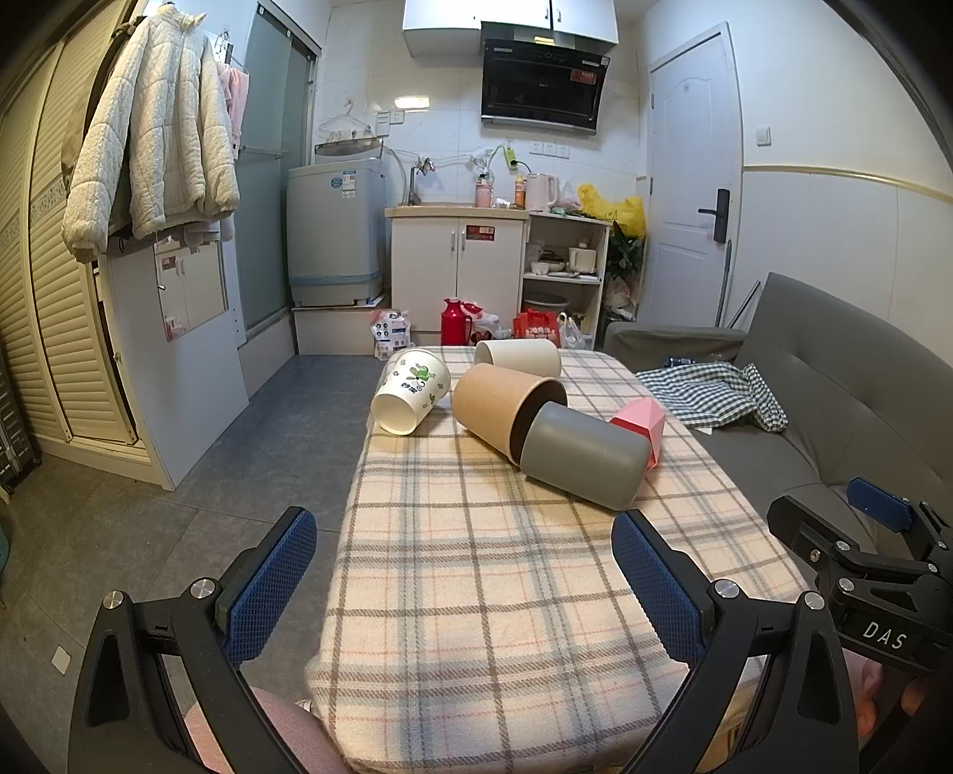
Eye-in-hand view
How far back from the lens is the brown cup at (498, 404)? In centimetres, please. 32.6 cm.
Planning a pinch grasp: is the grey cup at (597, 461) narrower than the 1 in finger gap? No.
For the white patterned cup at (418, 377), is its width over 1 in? Yes.
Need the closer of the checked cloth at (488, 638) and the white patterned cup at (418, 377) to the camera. The checked cloth.
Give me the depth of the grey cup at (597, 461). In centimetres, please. 27.3 cm.
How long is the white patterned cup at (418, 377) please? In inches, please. 3.9 in.
